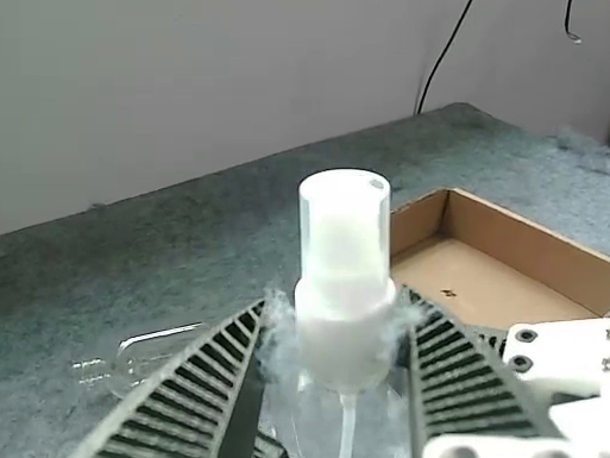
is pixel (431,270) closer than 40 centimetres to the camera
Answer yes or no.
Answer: no
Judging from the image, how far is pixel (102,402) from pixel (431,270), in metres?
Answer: approximately 0.284 metres
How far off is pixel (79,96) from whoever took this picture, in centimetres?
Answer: approximately 52.6 centimetres
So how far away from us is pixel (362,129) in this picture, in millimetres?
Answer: approximately 771 millimetres
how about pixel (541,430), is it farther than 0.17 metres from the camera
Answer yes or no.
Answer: no
